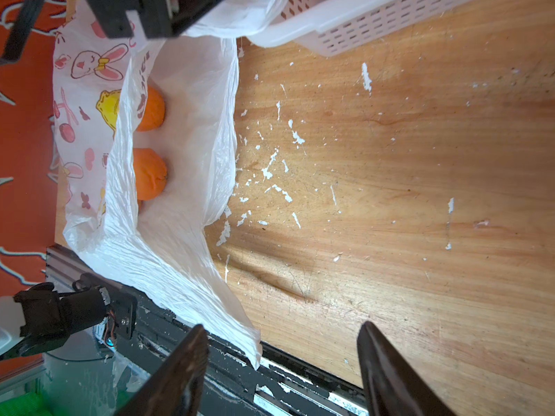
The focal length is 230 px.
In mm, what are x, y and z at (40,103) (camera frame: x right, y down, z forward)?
(-603, -249, 608)

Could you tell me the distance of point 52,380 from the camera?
61.2 centimetres

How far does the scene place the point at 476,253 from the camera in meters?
0.191

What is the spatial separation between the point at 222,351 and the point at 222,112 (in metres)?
0.311

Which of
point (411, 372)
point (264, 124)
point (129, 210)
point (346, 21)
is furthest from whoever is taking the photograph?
point (264, 124)

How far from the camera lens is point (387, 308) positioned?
22.5 cm

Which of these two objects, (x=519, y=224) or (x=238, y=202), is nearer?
(x=519, y=224)

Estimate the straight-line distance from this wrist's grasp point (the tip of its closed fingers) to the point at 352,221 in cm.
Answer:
16.6

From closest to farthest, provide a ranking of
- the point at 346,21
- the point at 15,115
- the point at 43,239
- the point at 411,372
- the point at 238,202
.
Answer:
1. the point at 411,372
2. the point at 346,21
3. the point at 238,202
4. the point at 15,115
5. the point at 43,239

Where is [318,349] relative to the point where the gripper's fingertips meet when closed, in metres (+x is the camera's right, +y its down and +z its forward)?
(0.043, 0.098, 0.164)

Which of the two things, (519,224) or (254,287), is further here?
(254,287)

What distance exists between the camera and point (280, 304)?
0.284 meters

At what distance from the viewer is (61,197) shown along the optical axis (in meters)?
0.594

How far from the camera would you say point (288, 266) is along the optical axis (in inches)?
10.98

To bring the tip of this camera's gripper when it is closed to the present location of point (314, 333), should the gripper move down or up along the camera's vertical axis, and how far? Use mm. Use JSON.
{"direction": "down", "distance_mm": 82}

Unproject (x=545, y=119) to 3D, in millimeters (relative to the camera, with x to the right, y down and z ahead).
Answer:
(203, -62, 168)

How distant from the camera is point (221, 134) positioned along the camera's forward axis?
1.069 ft

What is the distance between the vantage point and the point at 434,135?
20.4 cm

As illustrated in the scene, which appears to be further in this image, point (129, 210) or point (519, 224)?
point (129, 210)

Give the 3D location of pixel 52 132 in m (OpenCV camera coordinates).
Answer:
(-0.593, -0.186, 0.630)

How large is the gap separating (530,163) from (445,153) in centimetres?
5.6

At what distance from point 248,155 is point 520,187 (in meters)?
0.268

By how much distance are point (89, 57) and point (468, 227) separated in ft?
1.539

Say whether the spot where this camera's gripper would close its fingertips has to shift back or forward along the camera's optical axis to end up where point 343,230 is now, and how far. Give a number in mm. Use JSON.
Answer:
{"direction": "forward", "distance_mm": 149}

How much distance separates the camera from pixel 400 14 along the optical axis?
0.614ft

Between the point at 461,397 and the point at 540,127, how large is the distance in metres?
0.215

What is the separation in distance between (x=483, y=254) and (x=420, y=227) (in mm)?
48
